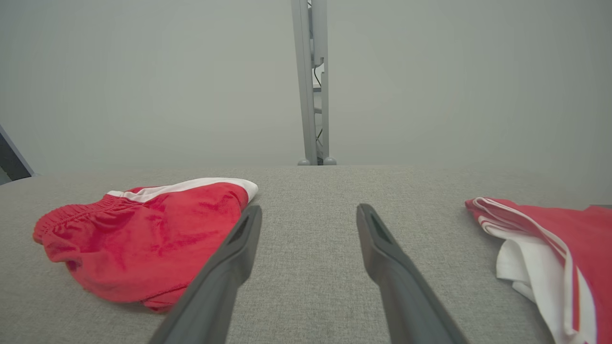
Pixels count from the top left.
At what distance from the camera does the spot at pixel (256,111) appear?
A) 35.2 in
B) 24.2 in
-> B
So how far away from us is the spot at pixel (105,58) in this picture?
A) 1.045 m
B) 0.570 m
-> B
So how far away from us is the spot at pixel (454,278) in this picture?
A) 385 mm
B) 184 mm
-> B
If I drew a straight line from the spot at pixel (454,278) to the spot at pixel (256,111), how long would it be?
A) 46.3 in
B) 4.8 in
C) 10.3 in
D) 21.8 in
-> D
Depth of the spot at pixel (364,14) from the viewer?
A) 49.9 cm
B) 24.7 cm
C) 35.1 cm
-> A
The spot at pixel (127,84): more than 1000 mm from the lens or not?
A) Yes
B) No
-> B
